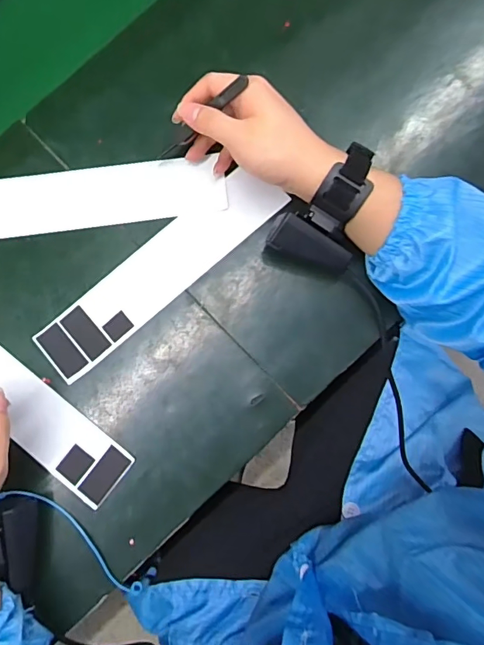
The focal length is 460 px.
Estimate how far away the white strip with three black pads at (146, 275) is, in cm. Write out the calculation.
Opposite edges: (50, 362), (265, 183)
Actual size ≈ 26.1 cm
Size in the image = √((265 - 50)² + (362 - 183)²) = 280 px
Distance = focal length · actual size / size in the image = 460 · 26.1 / 280 = 42.9 cm
